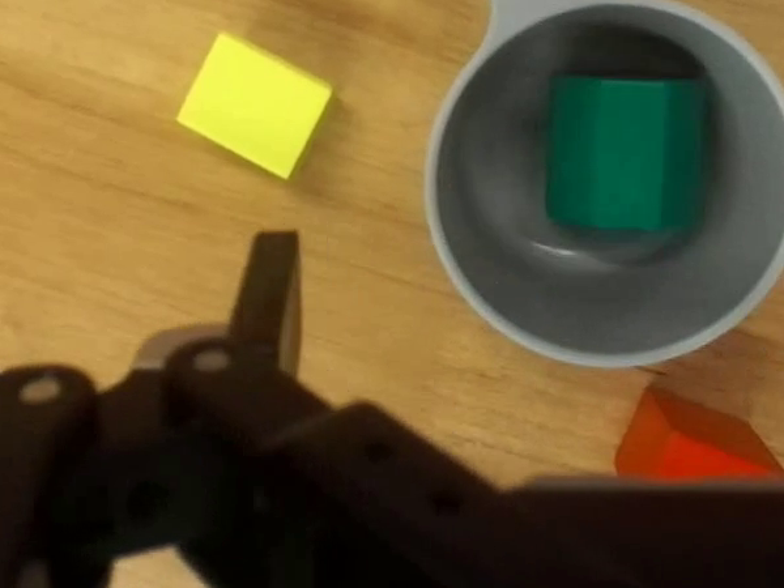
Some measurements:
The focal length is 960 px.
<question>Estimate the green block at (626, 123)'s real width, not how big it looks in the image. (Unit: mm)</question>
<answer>approximately 38 millimeters</answer>
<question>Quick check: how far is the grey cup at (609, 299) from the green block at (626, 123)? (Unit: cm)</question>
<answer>approximately 5 centimeters</answer>
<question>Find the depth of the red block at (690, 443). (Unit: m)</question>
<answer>approximately 0.25 meters</answer>
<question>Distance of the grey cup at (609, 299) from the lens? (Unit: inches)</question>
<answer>approximately 10 inches</answer>
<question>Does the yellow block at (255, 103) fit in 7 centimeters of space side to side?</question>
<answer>yep</answer>
